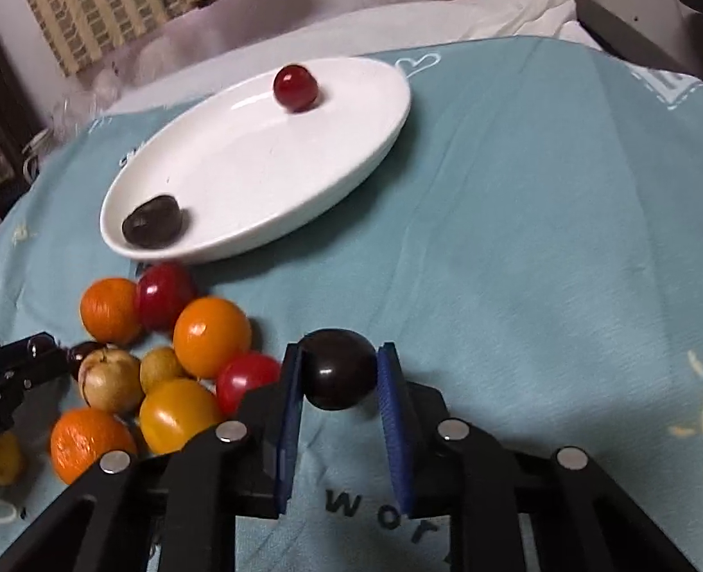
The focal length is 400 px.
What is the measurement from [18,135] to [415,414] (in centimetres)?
178.8

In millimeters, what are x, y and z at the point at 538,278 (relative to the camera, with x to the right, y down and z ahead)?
(76, -2, 147)

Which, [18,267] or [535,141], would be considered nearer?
[535,141]

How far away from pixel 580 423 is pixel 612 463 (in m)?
0.019

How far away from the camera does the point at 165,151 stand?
33.5cm

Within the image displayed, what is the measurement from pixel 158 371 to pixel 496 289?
0.515ft

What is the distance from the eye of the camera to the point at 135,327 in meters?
0.204

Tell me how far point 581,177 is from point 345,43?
15.91 inches

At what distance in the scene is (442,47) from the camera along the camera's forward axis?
0.318m

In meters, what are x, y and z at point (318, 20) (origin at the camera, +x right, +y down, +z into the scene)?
(-0.090, -0.727, 0.905)

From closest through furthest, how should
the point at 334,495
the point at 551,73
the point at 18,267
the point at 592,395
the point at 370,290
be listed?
the point at 592,395 → the point at 334,495 → the point at 370,290 → the point at 551,73 → the point at 18,267

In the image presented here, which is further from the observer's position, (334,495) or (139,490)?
(334,495)

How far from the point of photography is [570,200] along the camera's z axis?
16.0 centimetres

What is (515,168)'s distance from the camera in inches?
7.40

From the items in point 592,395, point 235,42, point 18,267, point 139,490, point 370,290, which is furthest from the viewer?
point 235,42

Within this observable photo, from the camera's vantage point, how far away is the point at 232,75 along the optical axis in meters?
0.494

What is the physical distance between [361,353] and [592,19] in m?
0.496

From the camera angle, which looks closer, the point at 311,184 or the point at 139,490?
the point at 139,490

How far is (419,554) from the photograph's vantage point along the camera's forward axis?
0.349 feet

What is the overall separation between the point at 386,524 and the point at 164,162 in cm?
34.7

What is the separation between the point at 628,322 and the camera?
0.117 m

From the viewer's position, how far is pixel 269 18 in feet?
2.987

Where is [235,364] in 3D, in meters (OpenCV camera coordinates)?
(-0.048, 0.033, 0.159)
